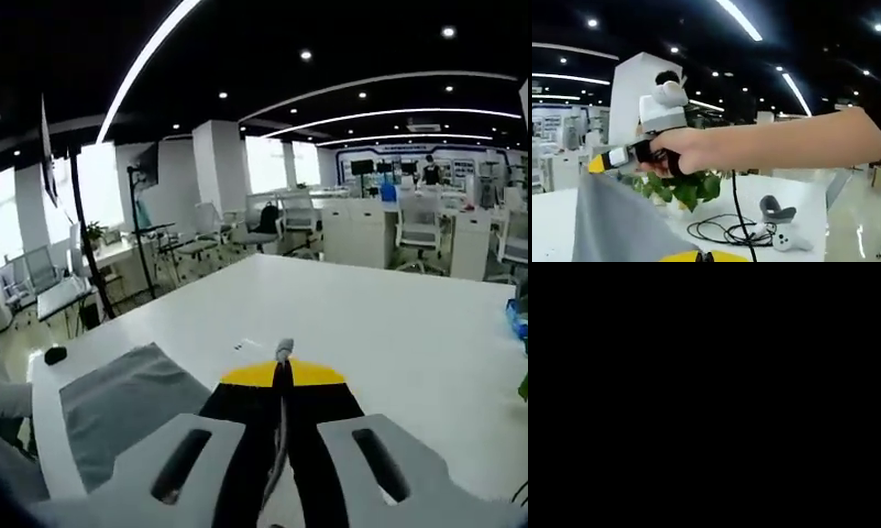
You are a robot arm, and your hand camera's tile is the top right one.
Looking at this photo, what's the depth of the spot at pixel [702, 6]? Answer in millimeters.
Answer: approximately 2559 millimeters
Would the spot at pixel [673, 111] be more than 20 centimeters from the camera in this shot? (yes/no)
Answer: yes
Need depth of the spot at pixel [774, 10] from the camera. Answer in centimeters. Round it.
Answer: approximately 245 centimeters
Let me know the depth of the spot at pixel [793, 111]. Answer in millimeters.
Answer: approximately 5516 millimeters
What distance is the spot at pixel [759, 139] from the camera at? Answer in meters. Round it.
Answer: approximately 0.21 meters
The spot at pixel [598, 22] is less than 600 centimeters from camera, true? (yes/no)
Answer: yes
